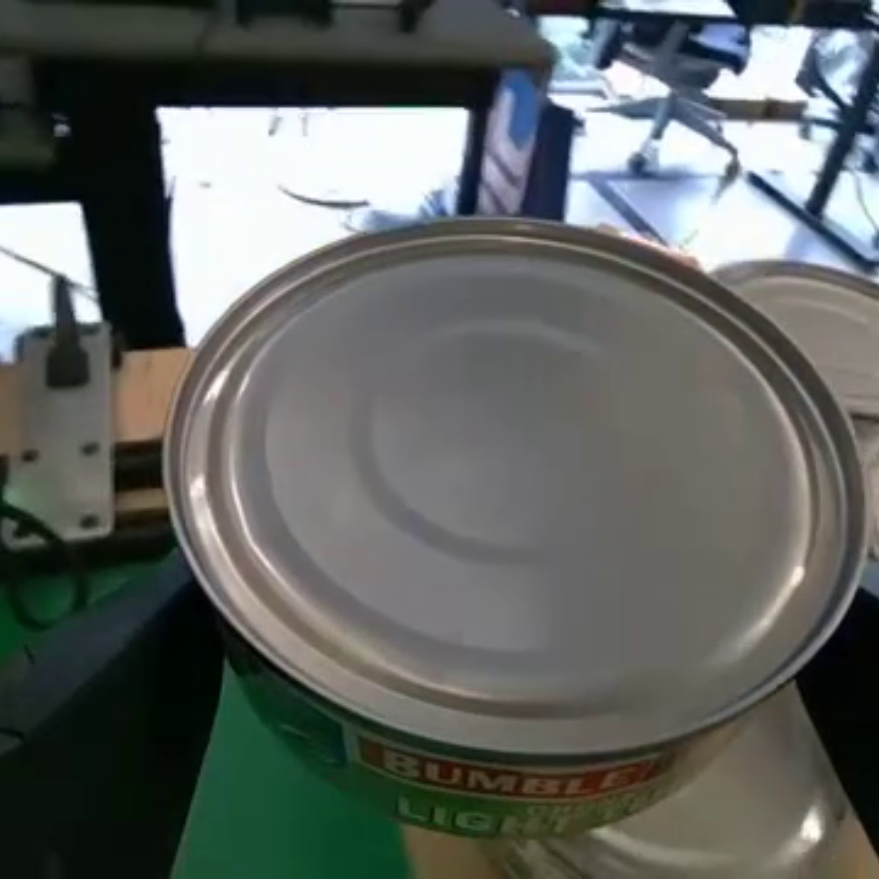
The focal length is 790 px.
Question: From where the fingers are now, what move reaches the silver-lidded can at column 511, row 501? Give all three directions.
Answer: Left: 0.3 centimeters, up: 1.8 centimeters, back: 1.4 centimeters

